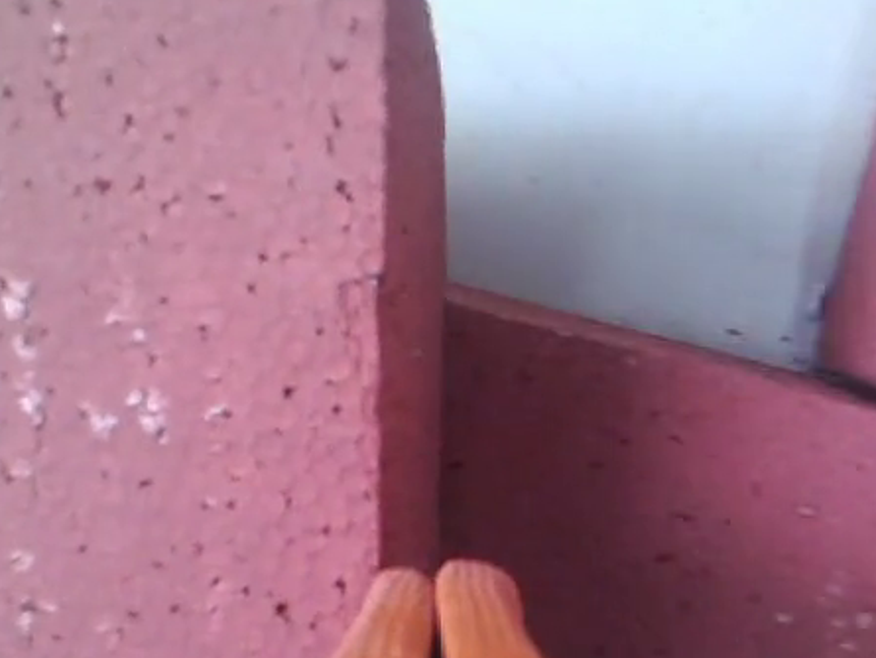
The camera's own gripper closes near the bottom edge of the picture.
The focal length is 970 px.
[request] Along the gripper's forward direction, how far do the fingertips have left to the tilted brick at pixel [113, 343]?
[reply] Approx. 0.020 meters.
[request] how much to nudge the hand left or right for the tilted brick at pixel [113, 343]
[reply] It's 0.043 meters to the left.
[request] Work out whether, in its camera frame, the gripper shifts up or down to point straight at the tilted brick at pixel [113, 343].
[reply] Move the hand up.
